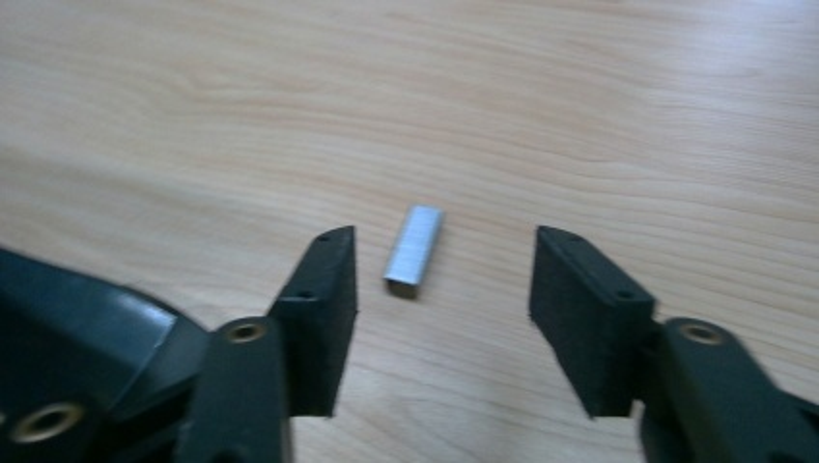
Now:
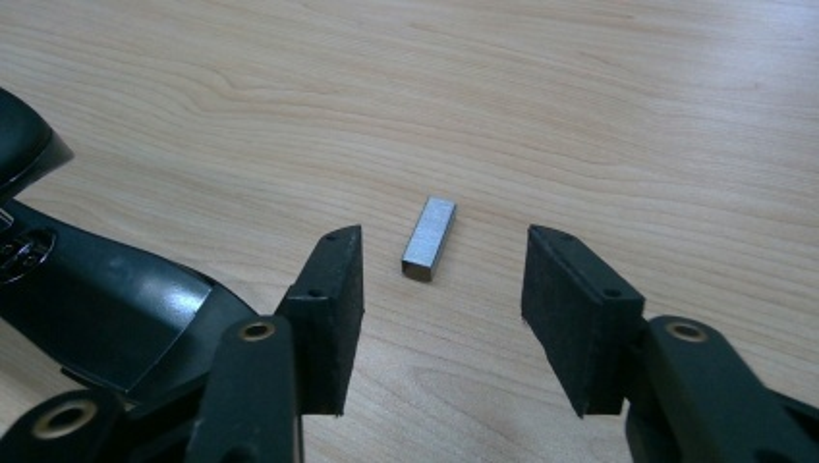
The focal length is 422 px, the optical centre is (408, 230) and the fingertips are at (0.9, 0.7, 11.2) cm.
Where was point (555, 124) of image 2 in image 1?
[545, 119]
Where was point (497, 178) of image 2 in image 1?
[485, 180]
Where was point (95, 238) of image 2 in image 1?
[43, 261]
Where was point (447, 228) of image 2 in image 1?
[433, 238]
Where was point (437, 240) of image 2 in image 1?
[422, 252]
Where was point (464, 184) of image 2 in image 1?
[450, 188]
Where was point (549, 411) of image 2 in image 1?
[550, 442]
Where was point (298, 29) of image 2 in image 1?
[268, 22]
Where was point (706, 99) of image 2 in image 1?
[701, 88]
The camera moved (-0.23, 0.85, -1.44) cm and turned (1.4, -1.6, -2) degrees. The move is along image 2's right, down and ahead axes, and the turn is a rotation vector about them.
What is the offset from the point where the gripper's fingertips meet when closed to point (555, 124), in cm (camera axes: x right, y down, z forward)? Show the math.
Same point in image 1: (545, 119)
Lens distortion: small
With the camera's turn undone = (545, 119) rotated by (-1.4, 1.6, 2) degrees = (561, 134)
Shift in y = 134 - 124 = 10 px
Pixels from centre = 134 - 230 = -96 px
Depth = (focal length * move down - pixels from centre * move ahead) / shift = (422 * 0.85 - (-96) * (-1.44)) / 10 = (358.7 - 138.24) / 10 = 220.46 / 10 = 22.0 cm
Right of the camera = (x - centre x) * depth / focal length = (555 - 408) * 22.0 / 422 = 7.7 cm
Down from the camera = (y - centre y) * depth / focal length = (124 - 230) * 22.0 / 422 = -5.5 cm
Offset = (right, down, depth) - fingertips = (7.7, -5.5, 22.0) - (0.9, 0.7, 11.2) = (6.8, -6.2, 10.8) cm
Would the fingertips close on that exact spot? no
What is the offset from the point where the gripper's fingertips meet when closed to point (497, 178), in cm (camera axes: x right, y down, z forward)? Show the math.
Same point in image 1: (485, 180)
Lens distortion: small
With the camera's turn undone = (485, 180) rotated by (-1.4, 1.6, 2) degrees = (499, 193)
Shift in y = 193 - 178 = 15 px
Pixels from centre = 193 - 230 = -37 px
Depth = (focal length * move down - pixels from centre * move ahead) / shift = (422 * 0.85 - (-37) * (-1.44)) / 15 = (358.7 - 53.28) / 15 = 305.42 / 15 = 20.4 cm
Right of the camera = (x - centre x) * depth / focal length = (497 - 408) * 20.4 / 422 = 4.3 cm
Down from the camera = (y - centre y) * depth / focal length = (178 - 230) * 20.4 / 422 = -2.5 cm
Offset = (right, down, depth) - fingertips = (4.3, -2.5, 20.4) - (0.9, 0.7, 11.2) = (3.4, -3.2, 9.2) cm
Would the fingertips close on that exact spot? no
